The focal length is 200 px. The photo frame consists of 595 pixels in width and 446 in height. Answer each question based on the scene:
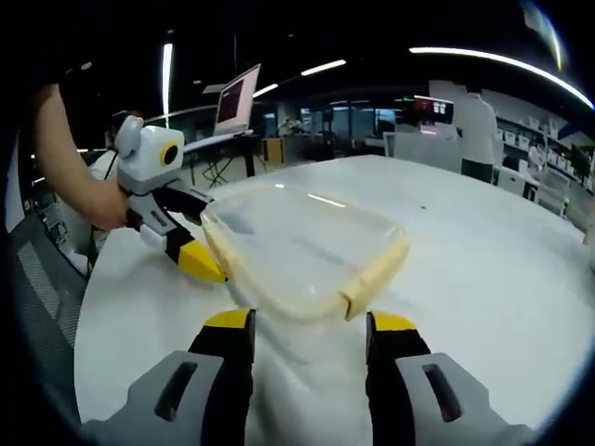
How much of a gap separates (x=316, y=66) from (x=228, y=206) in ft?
17.687

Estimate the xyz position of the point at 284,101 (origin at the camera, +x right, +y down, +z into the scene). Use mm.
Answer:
(-605, -3527, 4767)

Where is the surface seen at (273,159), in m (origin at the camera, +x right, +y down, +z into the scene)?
(-0.838, -1.781, 4.989)

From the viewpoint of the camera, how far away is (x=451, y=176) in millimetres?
616

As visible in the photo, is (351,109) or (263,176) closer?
(263,176)

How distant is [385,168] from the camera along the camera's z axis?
666 millimetres

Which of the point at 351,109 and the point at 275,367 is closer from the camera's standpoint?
the point at 275,367

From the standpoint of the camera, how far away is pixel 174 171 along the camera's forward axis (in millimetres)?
188

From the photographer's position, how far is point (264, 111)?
4.981 metres

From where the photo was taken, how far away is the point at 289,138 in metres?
4.855

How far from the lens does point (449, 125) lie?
6.665 feet

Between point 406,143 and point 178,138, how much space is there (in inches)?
49.31

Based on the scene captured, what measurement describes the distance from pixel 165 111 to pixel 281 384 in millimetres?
6315

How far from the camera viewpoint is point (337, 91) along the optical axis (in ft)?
13.981

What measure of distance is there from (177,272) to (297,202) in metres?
0.175

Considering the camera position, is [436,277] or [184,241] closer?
[184,241]

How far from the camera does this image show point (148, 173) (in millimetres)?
146
